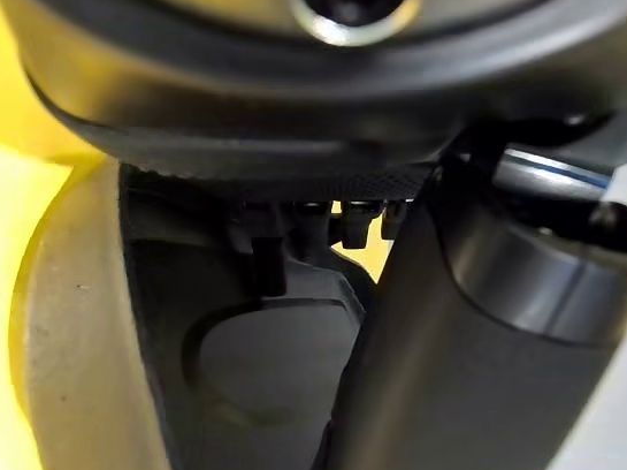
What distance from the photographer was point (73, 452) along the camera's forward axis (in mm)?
87

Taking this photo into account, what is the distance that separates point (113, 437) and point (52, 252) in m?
0.052

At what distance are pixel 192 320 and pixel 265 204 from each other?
0.041m

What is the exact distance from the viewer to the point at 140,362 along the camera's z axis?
84 millimetres

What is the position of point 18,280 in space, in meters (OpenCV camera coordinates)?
(-0.095, 0.015, 0.118)

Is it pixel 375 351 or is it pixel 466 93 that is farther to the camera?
pixel 375 351

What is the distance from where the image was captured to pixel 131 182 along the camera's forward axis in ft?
0.363

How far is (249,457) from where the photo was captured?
9.0 centimetres

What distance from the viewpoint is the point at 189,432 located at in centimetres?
8.5

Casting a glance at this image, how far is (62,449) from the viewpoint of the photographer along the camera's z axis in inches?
3.49

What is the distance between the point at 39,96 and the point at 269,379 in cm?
9.0

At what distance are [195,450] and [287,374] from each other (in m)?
0.037

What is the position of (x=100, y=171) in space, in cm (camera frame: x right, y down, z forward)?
(-6.2, -1.9, 10.5)

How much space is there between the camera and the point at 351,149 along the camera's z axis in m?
0.062

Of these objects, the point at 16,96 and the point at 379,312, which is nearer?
the point at 379,312

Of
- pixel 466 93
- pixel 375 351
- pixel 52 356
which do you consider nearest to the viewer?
pixel 466 93

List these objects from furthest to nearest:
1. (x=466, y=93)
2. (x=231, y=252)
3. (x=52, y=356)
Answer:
1. (x=231, y=252)
2. (x=52, y=356)
3. (x=466, y=93)

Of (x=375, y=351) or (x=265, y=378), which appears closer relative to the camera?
(x=375, y=351)

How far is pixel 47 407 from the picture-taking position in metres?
0.092

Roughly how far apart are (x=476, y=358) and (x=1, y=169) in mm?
137

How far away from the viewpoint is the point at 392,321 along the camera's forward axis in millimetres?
63

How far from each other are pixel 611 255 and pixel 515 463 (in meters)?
0.040

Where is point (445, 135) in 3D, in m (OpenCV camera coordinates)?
(0.022, -0.016, 0.056)
